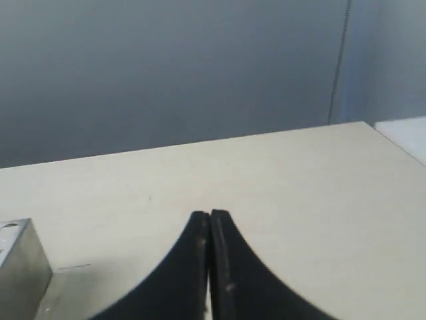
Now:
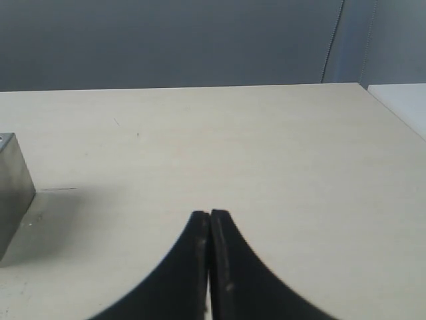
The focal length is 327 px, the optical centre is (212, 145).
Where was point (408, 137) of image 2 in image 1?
[422, 180]
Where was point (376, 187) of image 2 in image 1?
[396, 239]
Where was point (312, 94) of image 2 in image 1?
[319, 141]
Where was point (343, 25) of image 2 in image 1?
[342, 67]
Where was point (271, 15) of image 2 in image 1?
[270, 66]
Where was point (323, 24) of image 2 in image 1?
[322, 68]
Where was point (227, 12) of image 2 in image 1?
[229, 67]
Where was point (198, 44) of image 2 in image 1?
[203, 98]
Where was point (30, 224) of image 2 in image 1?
[47, 309]
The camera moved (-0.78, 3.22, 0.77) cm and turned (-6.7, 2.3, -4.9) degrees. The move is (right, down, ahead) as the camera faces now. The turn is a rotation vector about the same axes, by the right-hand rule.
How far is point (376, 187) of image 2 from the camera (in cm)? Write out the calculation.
In image 1: (396, 239)
Lens distortion: small
Without the rotation = (396, 239) rotated by (6.7, -2.3, 4.9) degrees = (368, 211)
Parallax in y = 211 - 187 = 24 px
Pixels from centre = 211 - 145 = 66 px
Depth = (focal length · move down - pixels from centre · move ahead) / parallax = (327 · 3.22 - 66 · 0.77) / 24 = (1052.94 - 50.82) / 24 = 1002.12 / 24 = 41.8 cm
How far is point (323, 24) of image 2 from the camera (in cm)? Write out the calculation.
In image 1: (322, 68)
Lens distortion: small
Without the rotation = (322, 68) rotated by (6.7, -2.3, 4.9) degrees = (319, 37)
Parallax in y = 37 - 24 = 13 px
Pixels from centre = 37 - 145 = -108 px
Depth = (focal length · move down - pixels from centre · move ahead) / parallax = (327 · 3.22 - (-108) · 0.77) / 13 = (1052.94 - (-83.16)) / 13 = 1136.1 / 13 = 87.4 cm
